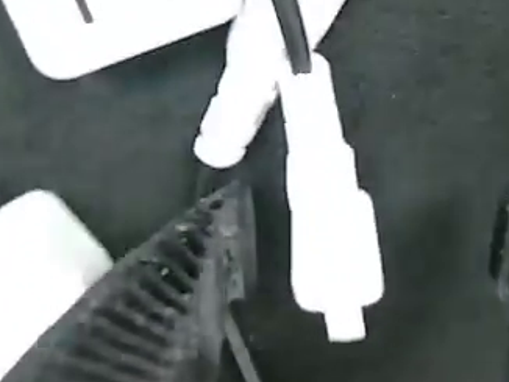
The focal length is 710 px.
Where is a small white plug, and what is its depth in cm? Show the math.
Pixel: (336, 270)
Opposite edges: (323, 57), (341, 341)
Size in the image = sqrt((341 - 323)**2 + (341 - 57)**2) = 285 px
Real size ~ 4.9 cm
Distance = focal length * real size / size in the image = 710 * 4.9 / 285 = 12.2 cm
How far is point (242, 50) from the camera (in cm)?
11.9
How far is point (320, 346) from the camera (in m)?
0.152
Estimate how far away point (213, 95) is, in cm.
13.0
